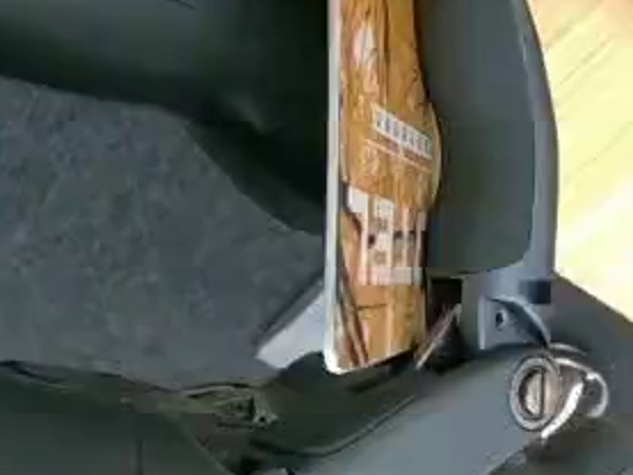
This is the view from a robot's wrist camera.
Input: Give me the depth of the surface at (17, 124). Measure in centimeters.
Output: 116.3 cm.
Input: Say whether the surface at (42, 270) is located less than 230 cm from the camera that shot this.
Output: Yep.
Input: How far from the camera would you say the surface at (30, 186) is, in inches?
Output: 48.4 in.
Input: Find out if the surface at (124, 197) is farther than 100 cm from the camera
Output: Yep.
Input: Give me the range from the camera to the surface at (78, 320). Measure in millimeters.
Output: 1421 mm.
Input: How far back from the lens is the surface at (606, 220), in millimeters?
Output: 287 mm.
